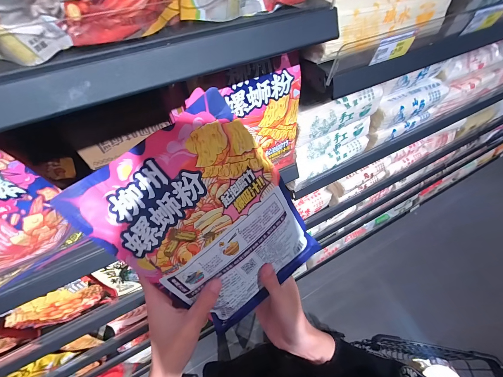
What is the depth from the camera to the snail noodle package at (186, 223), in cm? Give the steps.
Edges: (130, 149), (251, 311)
Actual span across the view: about 23.6 cm
Apparent span = sqrt((251 - 130)^2 + (311 - 149)^2) = 202 px
Focal length: about 230 px
Distance = focal length * actual span / apparent span = 230 * 23.6 / 202 = 26.9 cm
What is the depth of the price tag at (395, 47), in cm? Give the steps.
Edges: (369, 65), (415, 30)
Actual span across the view: about 8.6 cm
Apparent span = sqrt((415 - 369)^2 + (65 - 30)^2) = 58 px
Distance = focal length * actual span / apparent span = 230 * 8.6 / 58 = 34.1 cm
